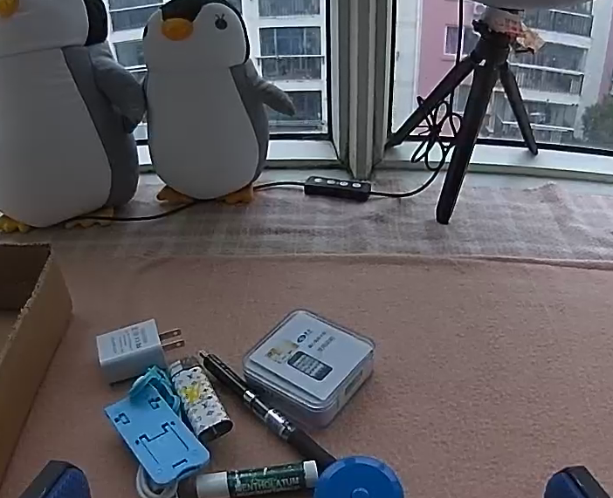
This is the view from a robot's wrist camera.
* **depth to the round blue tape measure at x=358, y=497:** 271 millimeters
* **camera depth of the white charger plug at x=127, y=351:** 362 millimeters
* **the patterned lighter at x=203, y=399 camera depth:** 327 millimeters
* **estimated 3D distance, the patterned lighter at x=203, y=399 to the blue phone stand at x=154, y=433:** 40 millimeters
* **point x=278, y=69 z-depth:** 604 millimeters
